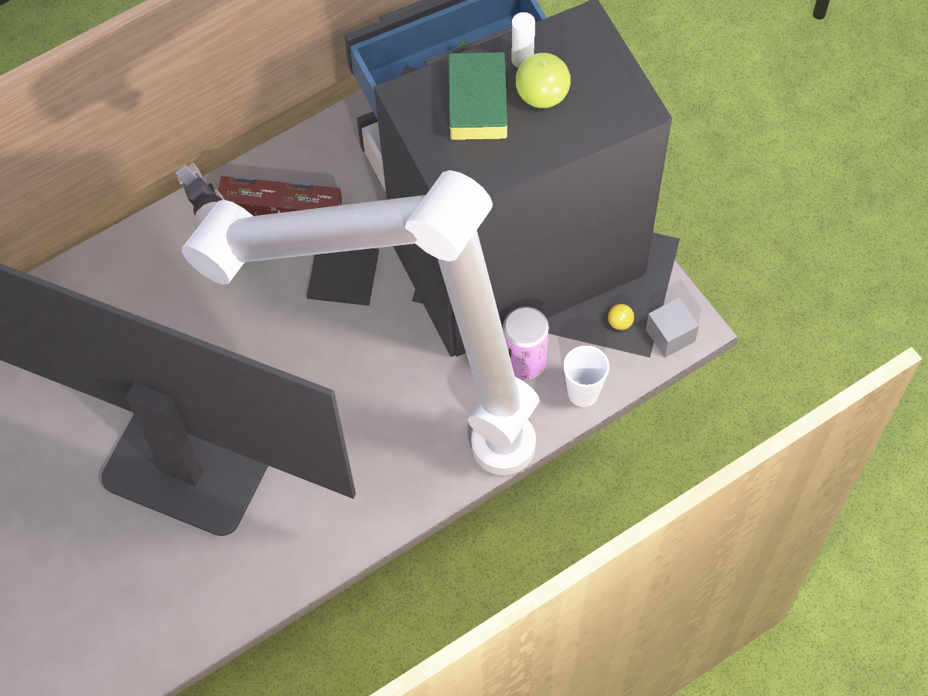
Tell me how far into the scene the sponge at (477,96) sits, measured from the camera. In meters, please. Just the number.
2.21
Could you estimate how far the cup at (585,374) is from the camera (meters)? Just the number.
2.52
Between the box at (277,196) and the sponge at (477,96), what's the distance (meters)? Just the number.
0.55
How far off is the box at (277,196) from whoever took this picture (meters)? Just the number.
2.65
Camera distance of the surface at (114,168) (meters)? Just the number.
2.66
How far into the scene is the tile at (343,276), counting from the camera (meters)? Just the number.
2.62
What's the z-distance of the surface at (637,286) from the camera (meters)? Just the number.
2.61
